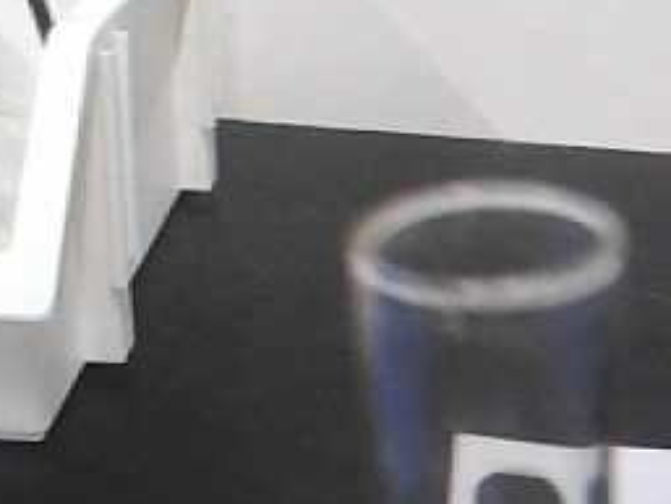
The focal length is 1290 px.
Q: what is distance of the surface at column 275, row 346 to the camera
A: ~43.5cm
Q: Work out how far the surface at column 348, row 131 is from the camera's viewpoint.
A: ~61.5cm
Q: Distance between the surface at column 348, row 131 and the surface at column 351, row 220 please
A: ~10.0cm
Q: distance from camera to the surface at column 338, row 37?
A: ~60.3cm
